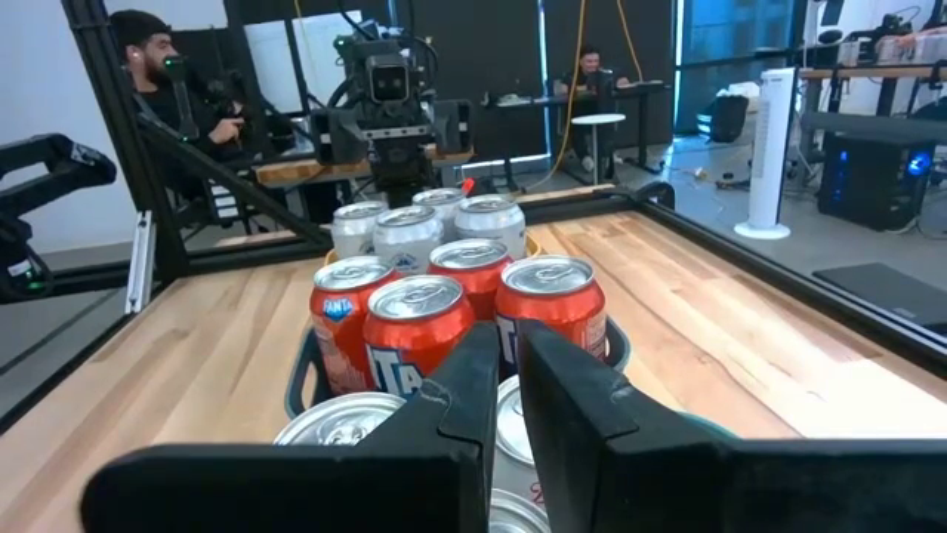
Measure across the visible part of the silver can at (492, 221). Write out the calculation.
Physical size ≈ 6.5 cm
Edges: (459, 207), (524, 234)
Size in pixels = √((524 − 459)² + (234 − 207)²) = 70 px
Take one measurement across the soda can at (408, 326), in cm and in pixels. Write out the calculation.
Physical size ≈ 6.8 cm
Edges: (370, 369), (451, 279)
Size in pixels = √((451 − 370)² + (369 − 279)²) = 121 px
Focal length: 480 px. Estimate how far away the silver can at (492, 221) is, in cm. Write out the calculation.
Depth = focal length × physical size ÷ size in pixels = 480 × 6.5 ÷ 70 = 44.6 cm
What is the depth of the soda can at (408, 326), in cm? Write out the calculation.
Depth = focal length × physical size ÷ size in pixels = 480 × 6.8 ÷ 121 = 27.0 cm
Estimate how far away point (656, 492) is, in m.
0.045
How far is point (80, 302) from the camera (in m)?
0.696
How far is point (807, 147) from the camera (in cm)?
337.6
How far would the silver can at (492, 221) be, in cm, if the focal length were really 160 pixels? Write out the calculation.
Depth = focal length × physical size ÷ size in pixels = 160 × 6.5 ÷ 70 = 14.9 cm
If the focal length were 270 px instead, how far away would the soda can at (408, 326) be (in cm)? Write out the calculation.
Depth = focal length × physical size ÷ size in pixels = 270 × 6.8 ÷ 121 = 15.2 cm
